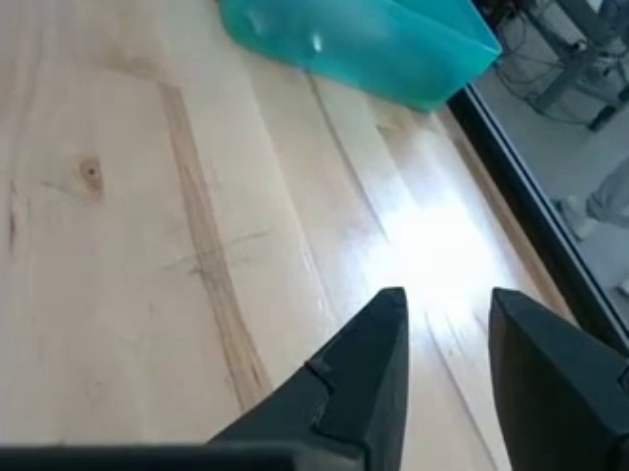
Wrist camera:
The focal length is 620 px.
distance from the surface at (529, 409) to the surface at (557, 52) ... 3437 mm
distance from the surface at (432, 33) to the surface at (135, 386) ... 279 mm
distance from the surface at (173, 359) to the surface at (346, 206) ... 137 mm
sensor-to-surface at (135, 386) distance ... 206 mm
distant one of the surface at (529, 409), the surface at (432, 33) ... The surface at (432, 33)
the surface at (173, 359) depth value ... 219 mm
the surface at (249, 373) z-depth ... 230 mm
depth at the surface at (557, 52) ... 3121 mm
